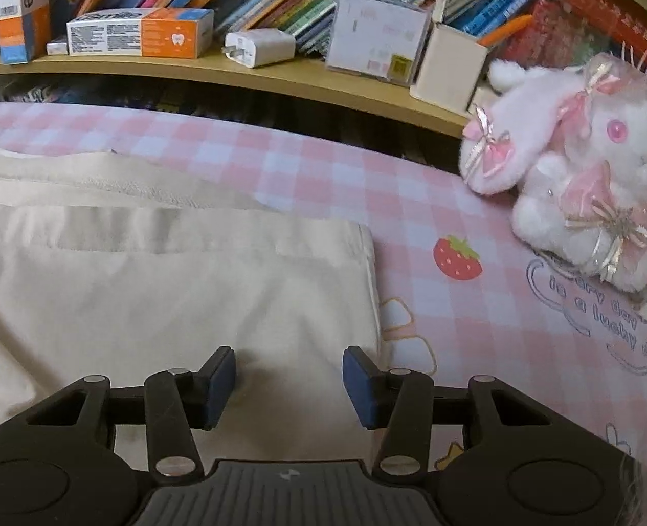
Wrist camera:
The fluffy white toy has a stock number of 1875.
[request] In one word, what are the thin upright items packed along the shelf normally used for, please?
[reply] Reading
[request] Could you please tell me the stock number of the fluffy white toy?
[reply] The stock number of the fluffy white toy is 1875.
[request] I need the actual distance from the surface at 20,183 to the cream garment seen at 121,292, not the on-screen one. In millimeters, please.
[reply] 130 millimeters
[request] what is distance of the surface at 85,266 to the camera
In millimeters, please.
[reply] 155 millimeters
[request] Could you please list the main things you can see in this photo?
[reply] Plush toy, folded fabric, books, boxes, white plug adapter, gripper
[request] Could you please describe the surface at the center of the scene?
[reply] It is a surface covered with a pink and white checked cloth that has printed designs on it.
